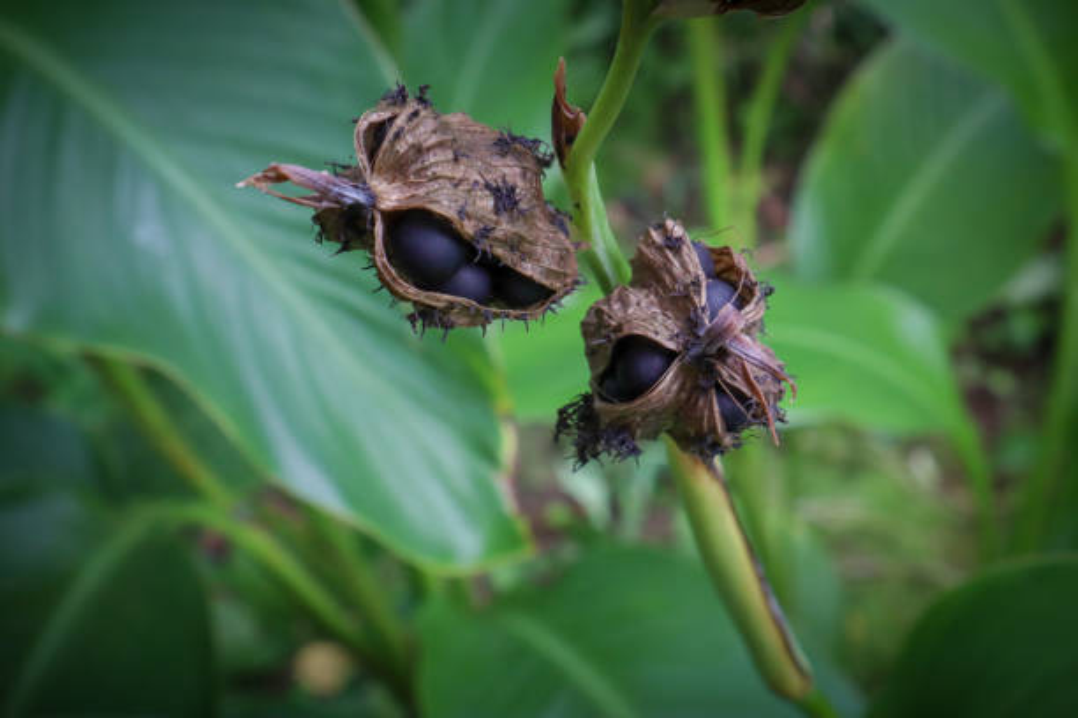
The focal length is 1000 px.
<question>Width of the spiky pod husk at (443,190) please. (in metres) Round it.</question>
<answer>Close to 0.02 metres.</answer>
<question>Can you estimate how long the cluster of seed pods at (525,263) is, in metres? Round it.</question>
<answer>It measures roughly 0.06 metres.</answer>
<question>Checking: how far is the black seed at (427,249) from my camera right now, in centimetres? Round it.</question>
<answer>The depth is 10 centimetres.</answer>
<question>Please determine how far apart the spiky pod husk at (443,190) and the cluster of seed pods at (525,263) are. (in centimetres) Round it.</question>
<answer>roughly 1 centimetre</answer>
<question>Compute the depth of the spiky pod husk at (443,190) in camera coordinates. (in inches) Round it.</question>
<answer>4 inches from the camera.</answer>
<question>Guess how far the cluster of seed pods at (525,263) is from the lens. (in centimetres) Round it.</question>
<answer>Depth: 11 centimetres.</answer>
